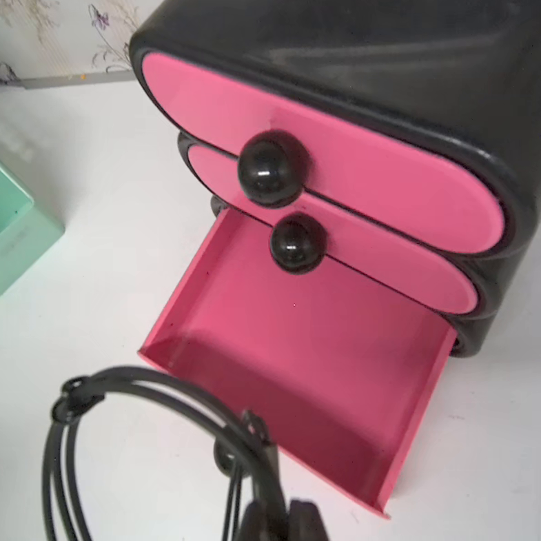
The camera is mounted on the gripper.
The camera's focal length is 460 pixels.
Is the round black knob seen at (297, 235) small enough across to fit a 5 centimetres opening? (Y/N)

Y.

